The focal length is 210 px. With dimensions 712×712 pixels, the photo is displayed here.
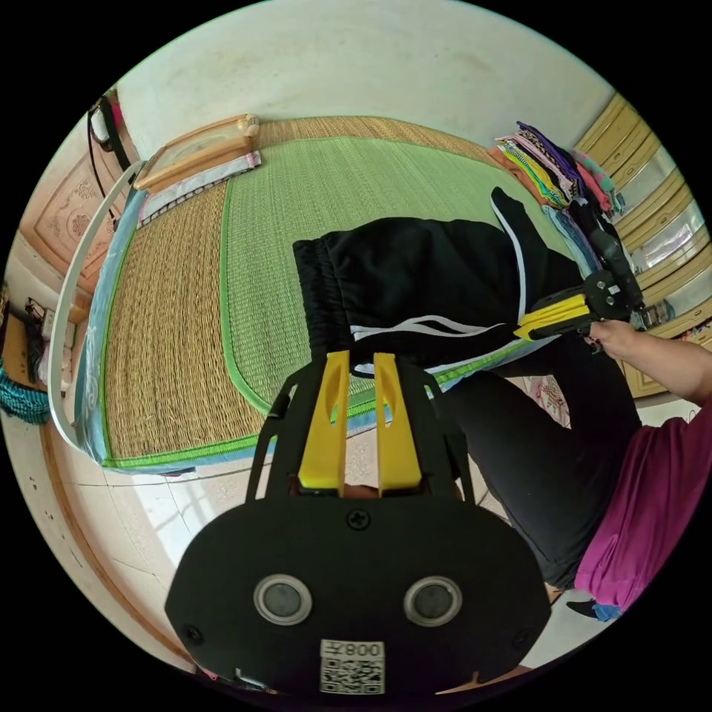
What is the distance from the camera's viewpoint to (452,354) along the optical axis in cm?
32.7

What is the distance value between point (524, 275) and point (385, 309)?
0.43 metres

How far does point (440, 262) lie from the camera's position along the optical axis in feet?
1.20

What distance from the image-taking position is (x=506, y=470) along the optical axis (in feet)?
0.89

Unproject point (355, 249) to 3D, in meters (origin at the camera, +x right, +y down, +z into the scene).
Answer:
(-0.004, -0.184, 0.313)

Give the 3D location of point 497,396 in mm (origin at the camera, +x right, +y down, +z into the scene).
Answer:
(257, 62, 333)

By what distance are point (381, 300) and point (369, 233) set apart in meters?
0.13

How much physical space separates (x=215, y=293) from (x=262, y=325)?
126mm

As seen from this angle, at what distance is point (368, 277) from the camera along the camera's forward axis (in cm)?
31.4

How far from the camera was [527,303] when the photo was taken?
39.5cm

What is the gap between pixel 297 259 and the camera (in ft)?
0.97

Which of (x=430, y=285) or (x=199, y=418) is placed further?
(x=430, y=285)

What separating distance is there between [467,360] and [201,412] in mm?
455

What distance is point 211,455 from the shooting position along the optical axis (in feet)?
0.85

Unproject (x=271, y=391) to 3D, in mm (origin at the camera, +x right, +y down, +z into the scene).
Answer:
(-128, 43, 290)

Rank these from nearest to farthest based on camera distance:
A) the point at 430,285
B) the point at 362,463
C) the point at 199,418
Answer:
the point at 199,418, the point at 430,285, the point at 362,463

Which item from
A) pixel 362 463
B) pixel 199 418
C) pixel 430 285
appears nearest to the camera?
pixel 199 418

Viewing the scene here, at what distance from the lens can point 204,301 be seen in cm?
31.1

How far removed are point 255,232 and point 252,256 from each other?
0.07 meters

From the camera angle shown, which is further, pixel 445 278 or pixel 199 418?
pixel 445 278

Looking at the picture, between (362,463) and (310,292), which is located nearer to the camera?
(310,292)

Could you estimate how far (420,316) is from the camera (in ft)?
1.09

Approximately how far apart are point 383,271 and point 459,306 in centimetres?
15.5
